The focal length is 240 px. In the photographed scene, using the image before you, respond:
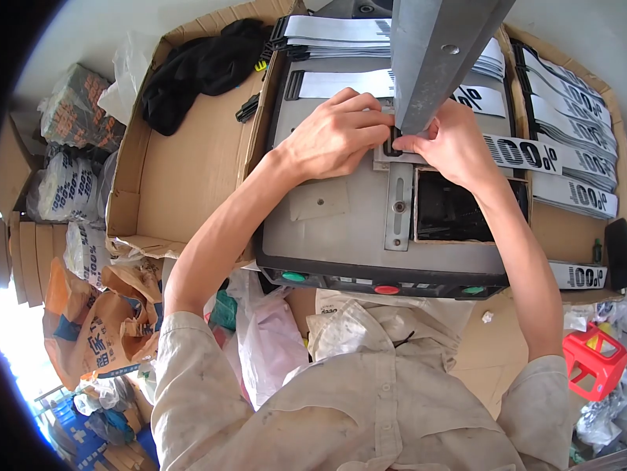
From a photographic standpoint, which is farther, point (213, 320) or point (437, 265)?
point (213, 320)

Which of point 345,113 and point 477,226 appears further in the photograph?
point 477,226

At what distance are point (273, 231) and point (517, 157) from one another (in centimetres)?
37.6

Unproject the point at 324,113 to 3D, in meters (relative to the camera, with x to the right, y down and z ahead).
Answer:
(0.008, -0.131, 0.237)

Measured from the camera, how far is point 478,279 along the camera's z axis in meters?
0.28

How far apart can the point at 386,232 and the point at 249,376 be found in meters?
0.66

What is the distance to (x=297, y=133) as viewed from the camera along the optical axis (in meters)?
0.26

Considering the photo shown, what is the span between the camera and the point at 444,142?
208 mm

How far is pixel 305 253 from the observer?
1.057 feet

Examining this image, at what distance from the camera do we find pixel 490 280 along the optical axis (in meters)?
0.27

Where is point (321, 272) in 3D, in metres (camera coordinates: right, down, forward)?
(0.012, 0.054, 0.352)

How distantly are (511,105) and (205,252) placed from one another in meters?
0.51

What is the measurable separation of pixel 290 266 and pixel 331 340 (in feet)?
0.67

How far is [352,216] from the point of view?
12.07 inches

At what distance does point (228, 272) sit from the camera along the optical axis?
0.31 metres

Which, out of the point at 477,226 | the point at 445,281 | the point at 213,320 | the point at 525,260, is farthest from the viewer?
the point at 213,320

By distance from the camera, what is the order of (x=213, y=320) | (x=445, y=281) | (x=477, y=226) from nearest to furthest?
1. (x=477, y=226)
2. (x=445, y=281)
3. (x=213, y=320)

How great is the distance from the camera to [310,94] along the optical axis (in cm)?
30.9

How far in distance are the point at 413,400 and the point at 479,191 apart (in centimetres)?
27.9

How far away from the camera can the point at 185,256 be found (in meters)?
0.28

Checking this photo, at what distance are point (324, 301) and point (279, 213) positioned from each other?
263 millimetres

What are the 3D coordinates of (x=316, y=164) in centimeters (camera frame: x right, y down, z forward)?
(0.2, -7.7, 25.8)
